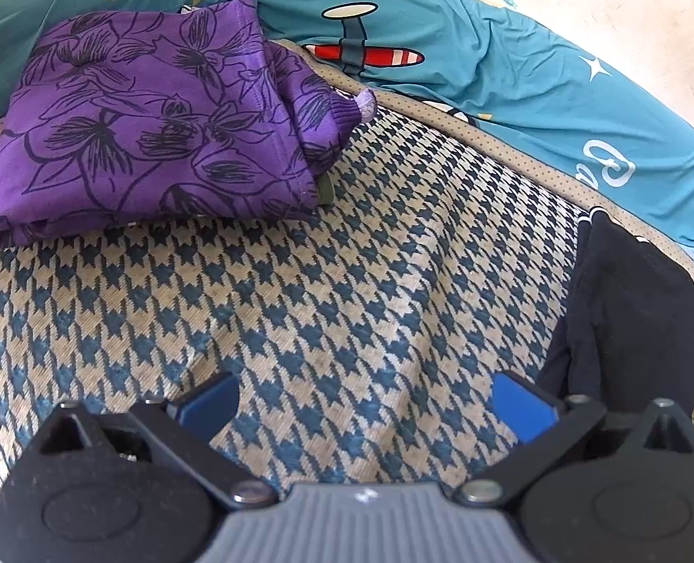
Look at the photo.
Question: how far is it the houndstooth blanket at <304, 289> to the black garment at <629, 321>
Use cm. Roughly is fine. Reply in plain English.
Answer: Estimated: 27 cm.

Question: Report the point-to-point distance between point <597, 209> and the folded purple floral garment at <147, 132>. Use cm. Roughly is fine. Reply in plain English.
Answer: 41 cm or so.

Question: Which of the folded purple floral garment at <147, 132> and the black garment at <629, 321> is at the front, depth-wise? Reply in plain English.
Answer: the folded purple floral garment

